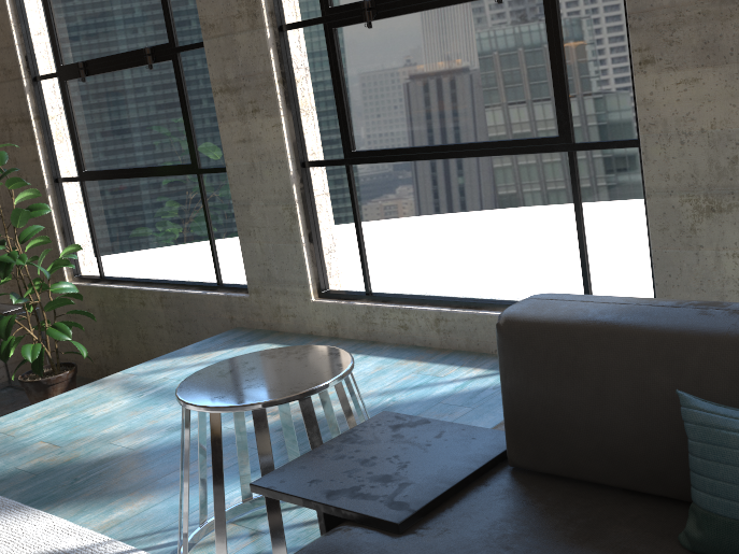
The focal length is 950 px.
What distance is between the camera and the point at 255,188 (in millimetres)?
4612

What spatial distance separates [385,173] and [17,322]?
8.01ft

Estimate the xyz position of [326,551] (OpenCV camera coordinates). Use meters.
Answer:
(-0.07, 0.47, 1.67)

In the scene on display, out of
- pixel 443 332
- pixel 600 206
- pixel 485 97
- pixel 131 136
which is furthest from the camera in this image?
pixel 131 136

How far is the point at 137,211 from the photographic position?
5480mm

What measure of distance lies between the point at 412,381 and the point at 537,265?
661mm

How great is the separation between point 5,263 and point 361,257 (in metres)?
2.03

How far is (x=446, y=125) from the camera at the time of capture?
3814mm

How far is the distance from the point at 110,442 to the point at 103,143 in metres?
2.47

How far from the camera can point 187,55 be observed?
482 centimetres

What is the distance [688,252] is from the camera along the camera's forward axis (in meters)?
3.16

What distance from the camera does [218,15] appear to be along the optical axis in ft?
14.7

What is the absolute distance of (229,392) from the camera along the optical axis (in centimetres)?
233

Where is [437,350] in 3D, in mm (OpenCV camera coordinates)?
(287, 308, 4033)

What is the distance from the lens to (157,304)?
545cm

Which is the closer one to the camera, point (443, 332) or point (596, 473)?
point (596, 473)

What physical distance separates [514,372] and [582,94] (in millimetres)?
1808

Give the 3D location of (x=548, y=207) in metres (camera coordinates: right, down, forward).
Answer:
(0.68, -0.27, 3.58)

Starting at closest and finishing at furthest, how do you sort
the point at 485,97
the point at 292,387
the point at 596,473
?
the point at 596,473
the point at 292,387
the point at 485,97

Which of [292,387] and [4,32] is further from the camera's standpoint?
[4,32]

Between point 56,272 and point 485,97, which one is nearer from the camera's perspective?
point 485,97

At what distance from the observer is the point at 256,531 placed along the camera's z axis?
8.73ft

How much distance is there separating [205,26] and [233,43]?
0.21 meters
